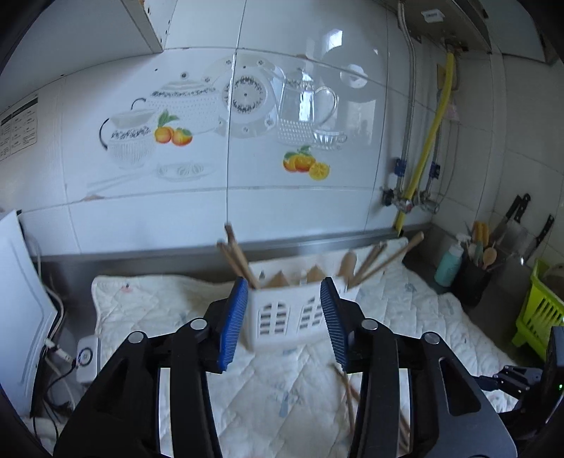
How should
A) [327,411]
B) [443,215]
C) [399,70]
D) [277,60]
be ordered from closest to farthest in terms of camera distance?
[327,411], [277,60], [399,70], [443,215]

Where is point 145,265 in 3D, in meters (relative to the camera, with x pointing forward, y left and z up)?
(0.337, 0.256, -0.069)

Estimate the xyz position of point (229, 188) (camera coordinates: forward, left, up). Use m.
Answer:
(0.366, 0.094, 0.069)

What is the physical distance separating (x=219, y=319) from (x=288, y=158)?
0.34 meters

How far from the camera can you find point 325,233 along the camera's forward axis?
481 mm

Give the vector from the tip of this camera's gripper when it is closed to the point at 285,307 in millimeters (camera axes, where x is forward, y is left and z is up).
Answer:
(148, -3, -72)

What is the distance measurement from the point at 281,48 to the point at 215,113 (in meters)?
0.17

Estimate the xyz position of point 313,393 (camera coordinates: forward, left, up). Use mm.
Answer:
(246, -43, -241)

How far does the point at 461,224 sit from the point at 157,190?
0.80m

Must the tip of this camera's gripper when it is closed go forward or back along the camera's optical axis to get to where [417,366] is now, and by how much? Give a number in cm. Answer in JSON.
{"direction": "back", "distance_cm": 7.5}

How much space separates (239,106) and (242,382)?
42.8cm

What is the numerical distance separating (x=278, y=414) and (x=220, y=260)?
0.28 meters

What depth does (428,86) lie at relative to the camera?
40.7 centimetres

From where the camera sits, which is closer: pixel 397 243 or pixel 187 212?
pixel 187 212

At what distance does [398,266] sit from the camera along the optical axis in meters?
0.57

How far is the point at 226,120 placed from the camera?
1.028 ft

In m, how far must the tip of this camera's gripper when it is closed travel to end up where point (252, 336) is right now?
0.21

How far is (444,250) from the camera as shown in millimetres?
566

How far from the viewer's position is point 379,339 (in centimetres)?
6.6

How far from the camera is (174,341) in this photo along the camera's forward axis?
0.206 ft

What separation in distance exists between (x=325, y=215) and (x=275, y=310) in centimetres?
25.1

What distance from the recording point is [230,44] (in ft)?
0.83

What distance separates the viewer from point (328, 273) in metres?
0.36

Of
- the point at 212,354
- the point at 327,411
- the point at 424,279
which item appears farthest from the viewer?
the point at 424,279

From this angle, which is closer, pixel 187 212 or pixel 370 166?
pixel 187 212

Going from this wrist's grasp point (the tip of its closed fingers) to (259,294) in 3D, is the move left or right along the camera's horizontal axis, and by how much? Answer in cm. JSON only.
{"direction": "left", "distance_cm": 3.0}

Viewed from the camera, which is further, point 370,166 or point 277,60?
point 370,166
